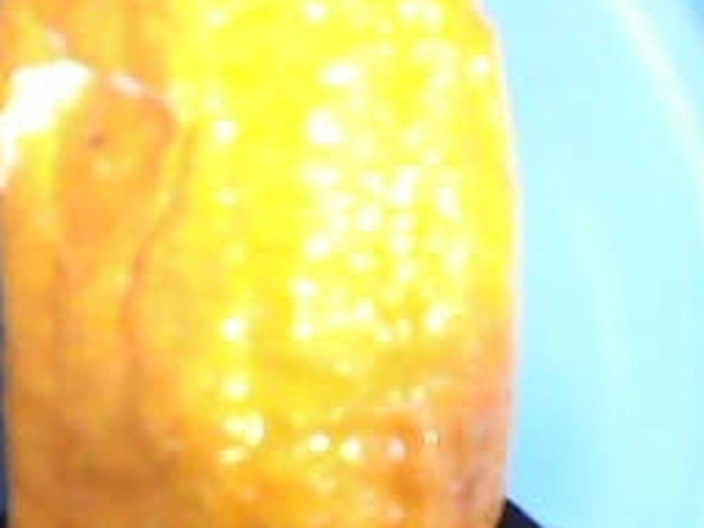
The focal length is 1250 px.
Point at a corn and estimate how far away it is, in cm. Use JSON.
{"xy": [243, 397], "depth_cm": 8.8}
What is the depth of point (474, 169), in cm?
9.8
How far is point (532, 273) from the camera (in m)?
0.174
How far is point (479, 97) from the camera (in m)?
0.100
